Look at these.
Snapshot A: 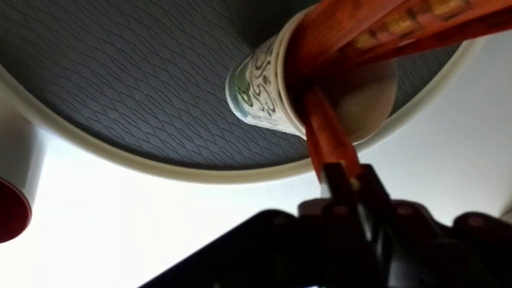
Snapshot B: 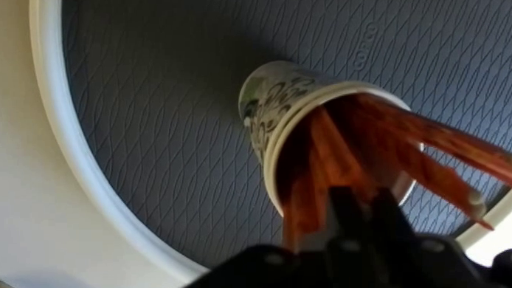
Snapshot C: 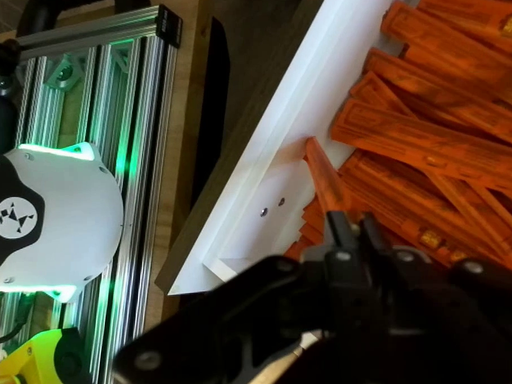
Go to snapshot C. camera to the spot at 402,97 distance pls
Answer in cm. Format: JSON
{"answer_cm": 36.1}

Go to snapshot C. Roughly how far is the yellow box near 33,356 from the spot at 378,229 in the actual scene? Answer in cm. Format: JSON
{"answer_cm": 41.5}

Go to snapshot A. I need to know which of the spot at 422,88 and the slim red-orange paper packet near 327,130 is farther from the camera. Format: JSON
{"answer": "spot at 422,88"}

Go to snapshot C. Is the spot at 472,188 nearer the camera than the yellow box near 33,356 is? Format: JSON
{"answer": true}

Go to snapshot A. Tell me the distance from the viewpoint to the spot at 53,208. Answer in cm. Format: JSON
{"answer_cm": 48.0}

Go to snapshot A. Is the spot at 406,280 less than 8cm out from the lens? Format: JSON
{"answer": false}

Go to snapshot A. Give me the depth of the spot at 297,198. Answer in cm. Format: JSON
{"answer_cm": 51.6}

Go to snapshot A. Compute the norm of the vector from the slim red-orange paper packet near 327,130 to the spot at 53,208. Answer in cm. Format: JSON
{"answer_cm": 39.6}

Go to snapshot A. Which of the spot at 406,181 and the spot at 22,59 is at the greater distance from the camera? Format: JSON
{"answer": "spot at 406,181"}

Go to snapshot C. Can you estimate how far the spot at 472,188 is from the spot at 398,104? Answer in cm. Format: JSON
{"answer_cm": 9.3}

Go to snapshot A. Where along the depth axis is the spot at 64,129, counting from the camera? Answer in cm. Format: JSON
{"answer_cm": 37.4}

